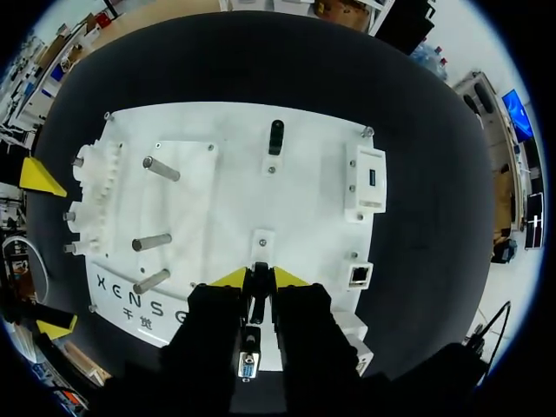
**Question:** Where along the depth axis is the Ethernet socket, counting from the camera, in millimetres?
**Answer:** 122mm

